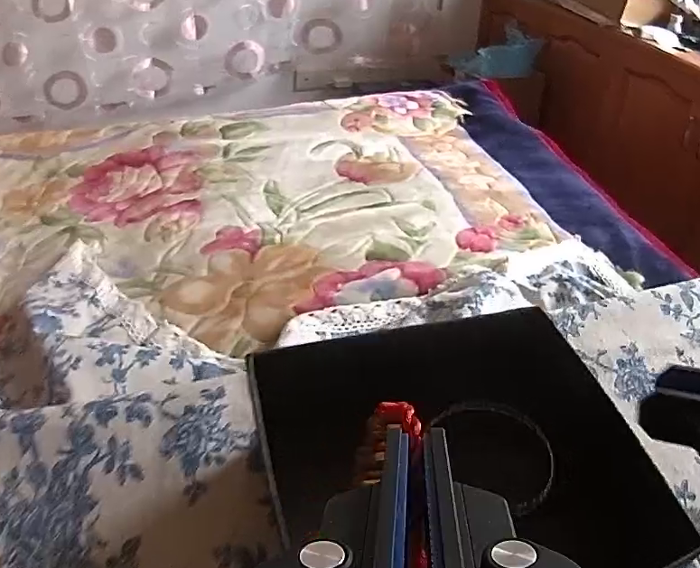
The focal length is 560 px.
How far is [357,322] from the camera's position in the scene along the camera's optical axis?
68.0cm

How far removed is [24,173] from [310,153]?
2.014ft

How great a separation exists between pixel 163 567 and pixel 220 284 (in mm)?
583

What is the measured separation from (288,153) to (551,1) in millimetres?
1241

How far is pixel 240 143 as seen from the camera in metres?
1.134

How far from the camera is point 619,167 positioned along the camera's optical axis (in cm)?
152.5

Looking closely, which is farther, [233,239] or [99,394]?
[233,239]

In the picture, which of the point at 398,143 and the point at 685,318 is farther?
the point at 398,143

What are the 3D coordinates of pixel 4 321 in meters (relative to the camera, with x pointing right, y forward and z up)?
(-0.497, 0.684, -0.047)

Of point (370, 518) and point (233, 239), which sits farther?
point (233, 239)

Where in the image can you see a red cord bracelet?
[394, 415]

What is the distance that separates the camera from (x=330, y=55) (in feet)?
6.350

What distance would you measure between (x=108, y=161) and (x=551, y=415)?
3.535 feet

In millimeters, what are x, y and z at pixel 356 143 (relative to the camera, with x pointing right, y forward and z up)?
(10, 1145, 296)

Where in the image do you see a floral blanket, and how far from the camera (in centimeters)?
(235, 208), 93.0 centimeters

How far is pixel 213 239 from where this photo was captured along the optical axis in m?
0.849

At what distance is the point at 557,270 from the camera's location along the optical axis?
778 mm

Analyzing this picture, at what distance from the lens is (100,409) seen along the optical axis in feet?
0.800

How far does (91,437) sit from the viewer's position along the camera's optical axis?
23.3cm
